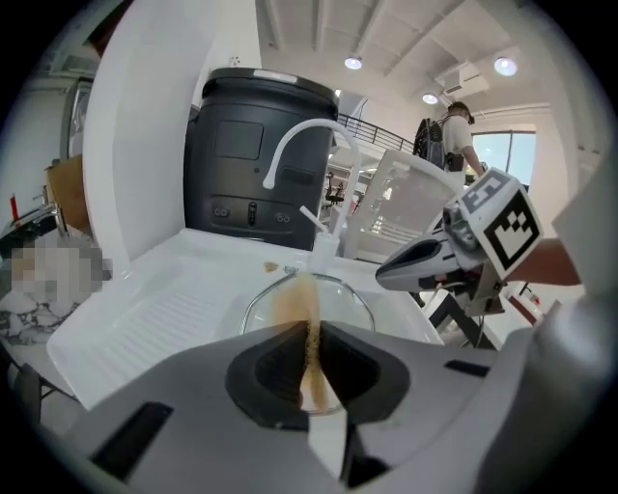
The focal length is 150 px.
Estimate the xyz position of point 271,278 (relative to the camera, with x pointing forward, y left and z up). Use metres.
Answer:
(0.346, 0.096, -0.078)

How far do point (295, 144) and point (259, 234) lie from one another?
369 mm

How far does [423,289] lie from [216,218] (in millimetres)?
618

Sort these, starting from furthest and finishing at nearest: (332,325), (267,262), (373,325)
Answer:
(267,262) > (373,325) > (332,325)

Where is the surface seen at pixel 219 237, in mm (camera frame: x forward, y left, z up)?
(396, 275, 27)

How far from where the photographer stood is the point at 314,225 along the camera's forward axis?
24.98 inches

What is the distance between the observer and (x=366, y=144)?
4.553 meters

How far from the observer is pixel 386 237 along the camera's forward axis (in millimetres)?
696

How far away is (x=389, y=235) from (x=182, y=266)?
0.843m

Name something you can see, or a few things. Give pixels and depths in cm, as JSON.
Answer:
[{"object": "thin tan sponge", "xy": [301, 301], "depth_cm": 10.7}, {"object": "lid", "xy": [342, 299], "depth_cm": 35.3}, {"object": "black barrel", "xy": [257, 153], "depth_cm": 42.5}]

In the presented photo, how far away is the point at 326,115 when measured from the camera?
1.399 feet

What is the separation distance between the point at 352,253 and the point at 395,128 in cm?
644.2

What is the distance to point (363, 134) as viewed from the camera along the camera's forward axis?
4435mm

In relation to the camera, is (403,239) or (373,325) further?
(403,239)

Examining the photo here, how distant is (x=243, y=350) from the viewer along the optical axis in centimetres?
5.5

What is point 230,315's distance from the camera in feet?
0.906

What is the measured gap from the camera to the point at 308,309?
10.3 centimetres

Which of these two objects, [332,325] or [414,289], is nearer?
[332,325]
